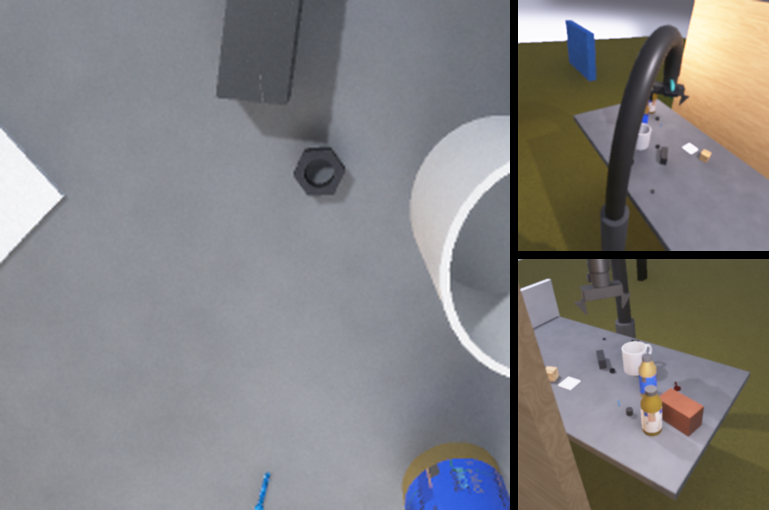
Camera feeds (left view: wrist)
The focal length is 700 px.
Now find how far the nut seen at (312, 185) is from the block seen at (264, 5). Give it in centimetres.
8.2 centimetres.
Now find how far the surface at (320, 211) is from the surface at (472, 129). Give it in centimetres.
7.6 centimetres.
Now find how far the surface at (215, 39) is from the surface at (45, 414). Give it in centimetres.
20.9 centimetres.
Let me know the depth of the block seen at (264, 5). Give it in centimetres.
24.9 centimetres.
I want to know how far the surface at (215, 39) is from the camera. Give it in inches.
11.4 inches.
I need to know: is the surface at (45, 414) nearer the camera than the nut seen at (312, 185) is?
No.
